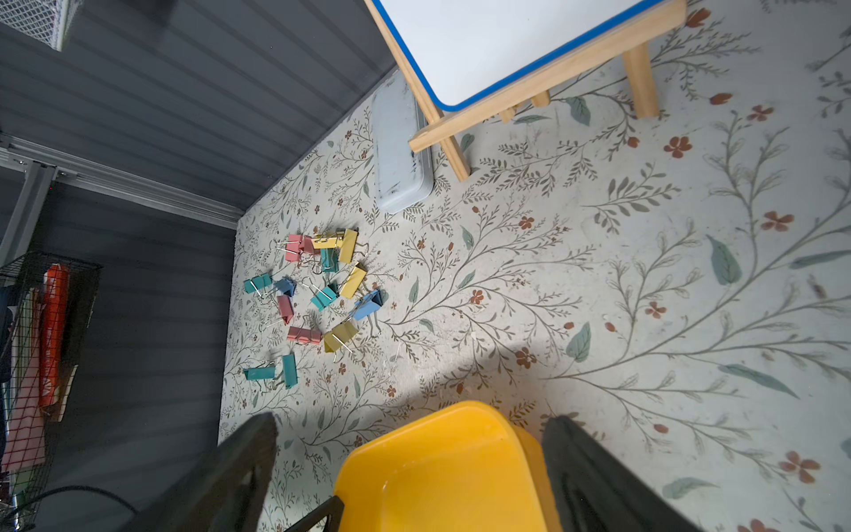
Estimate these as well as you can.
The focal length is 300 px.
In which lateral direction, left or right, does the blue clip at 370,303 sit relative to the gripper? left
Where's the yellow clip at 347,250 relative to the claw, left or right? left
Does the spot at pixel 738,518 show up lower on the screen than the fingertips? yes
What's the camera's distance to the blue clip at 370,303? approx. 41.9 cm
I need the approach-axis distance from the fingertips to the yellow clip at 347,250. approx. 38.0 cm
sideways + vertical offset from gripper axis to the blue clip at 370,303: left: 6.1 cm, down: 15.0 cm
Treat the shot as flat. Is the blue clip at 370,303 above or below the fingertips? above
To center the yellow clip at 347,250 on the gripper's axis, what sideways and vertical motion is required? left: 11.0 cm, down: 11.6 cm
